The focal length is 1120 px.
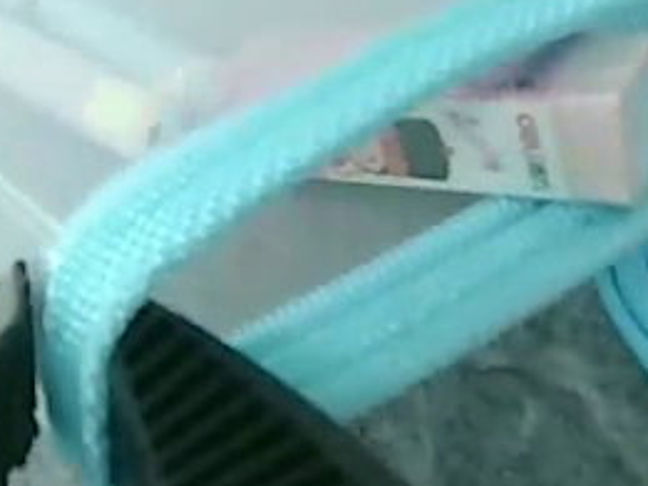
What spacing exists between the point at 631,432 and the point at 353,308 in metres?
0.086

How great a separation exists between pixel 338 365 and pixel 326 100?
3.4 centimetres

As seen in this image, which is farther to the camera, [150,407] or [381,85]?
[381,85]

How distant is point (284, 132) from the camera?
0.123 metres

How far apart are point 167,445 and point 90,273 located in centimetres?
2.3

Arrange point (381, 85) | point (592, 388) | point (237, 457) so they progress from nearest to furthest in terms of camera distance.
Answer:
point (237, 457) < point (381, 85) < point (592, 388)

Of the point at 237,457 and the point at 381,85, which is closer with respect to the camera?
the point at 237,457

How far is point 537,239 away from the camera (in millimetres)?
152

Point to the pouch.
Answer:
[187, 11]

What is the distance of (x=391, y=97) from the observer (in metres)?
0.127

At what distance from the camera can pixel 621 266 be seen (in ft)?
0.722

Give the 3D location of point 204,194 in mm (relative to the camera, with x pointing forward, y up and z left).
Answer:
(120, 5, 13)

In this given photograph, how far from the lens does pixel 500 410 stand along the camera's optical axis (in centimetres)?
21.0

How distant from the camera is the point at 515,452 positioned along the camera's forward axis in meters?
0.206

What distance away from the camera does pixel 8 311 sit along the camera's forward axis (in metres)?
0.114

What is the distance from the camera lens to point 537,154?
0.144m

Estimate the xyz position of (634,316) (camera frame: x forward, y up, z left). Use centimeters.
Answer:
(21.8, -1.3, -5.5)
